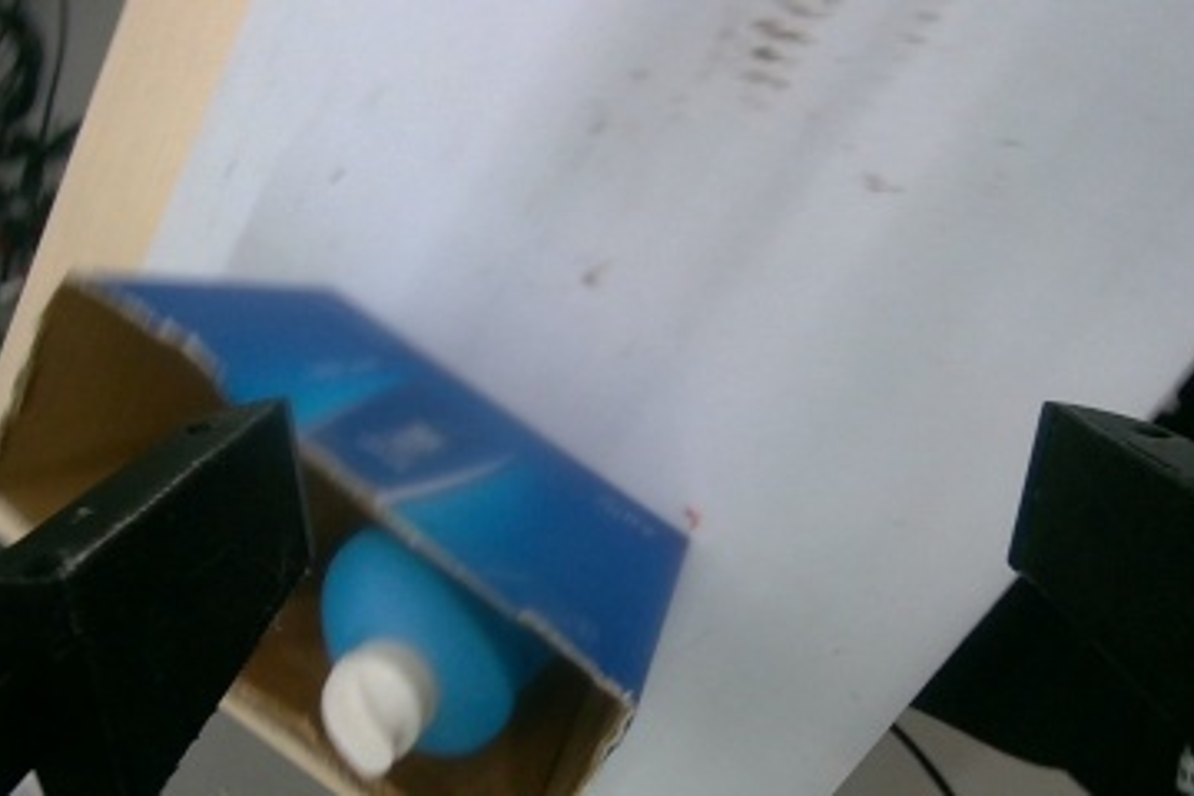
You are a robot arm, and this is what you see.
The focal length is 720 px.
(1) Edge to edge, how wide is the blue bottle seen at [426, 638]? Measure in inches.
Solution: It measures about 2.9 inches.
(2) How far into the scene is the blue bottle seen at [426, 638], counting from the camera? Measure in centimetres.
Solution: About 23.3 centimetres.
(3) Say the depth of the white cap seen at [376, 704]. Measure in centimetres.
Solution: It's 20.9 centimetres away.
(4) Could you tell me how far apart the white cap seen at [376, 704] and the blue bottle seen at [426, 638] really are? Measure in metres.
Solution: roughly 0.029 metres
